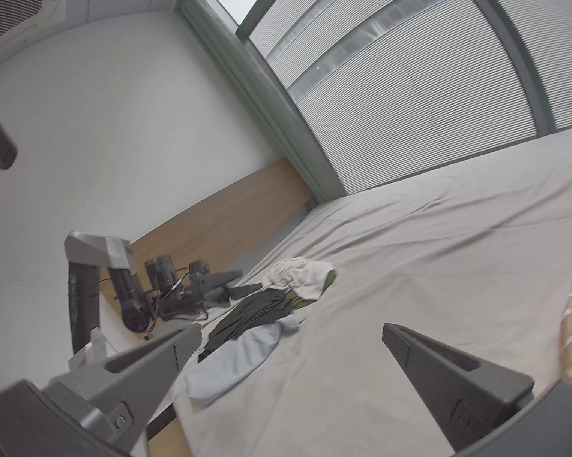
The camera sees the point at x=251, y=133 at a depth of 1429mm.
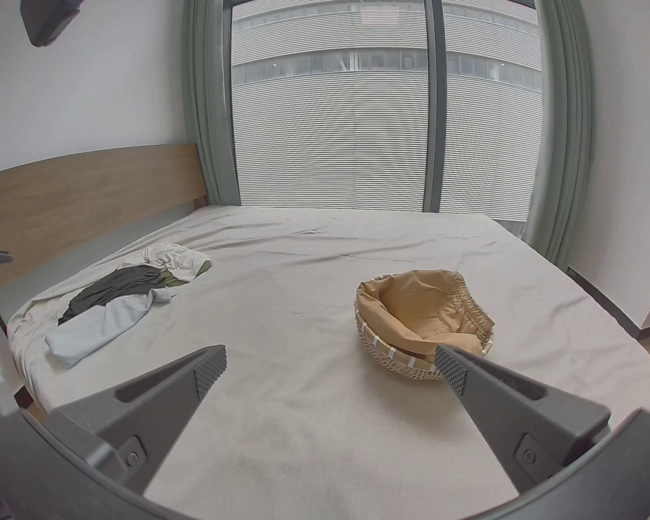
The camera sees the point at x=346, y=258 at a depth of 768mm.
